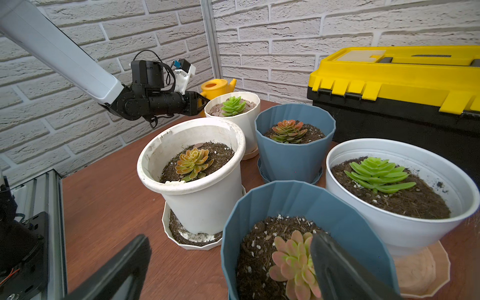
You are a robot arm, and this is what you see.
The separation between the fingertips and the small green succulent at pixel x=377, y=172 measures 21.6 centimetres.
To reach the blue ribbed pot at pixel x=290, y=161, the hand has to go right.
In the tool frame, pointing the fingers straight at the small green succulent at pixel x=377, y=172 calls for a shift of 18.1 centimetres to the right and 3.2 centimetres down.
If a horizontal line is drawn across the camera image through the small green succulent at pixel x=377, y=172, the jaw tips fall below it.
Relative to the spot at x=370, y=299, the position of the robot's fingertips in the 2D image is higher.
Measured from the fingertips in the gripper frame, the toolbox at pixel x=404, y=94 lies 29.1 centimetres to the right, 3.6 centimetres up and 23.3 centimetres forward.
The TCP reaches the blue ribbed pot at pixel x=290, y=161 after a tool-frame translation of 9.6 centimetres to the right, 5.6 centimetres down and 17.7 centimetres forward.
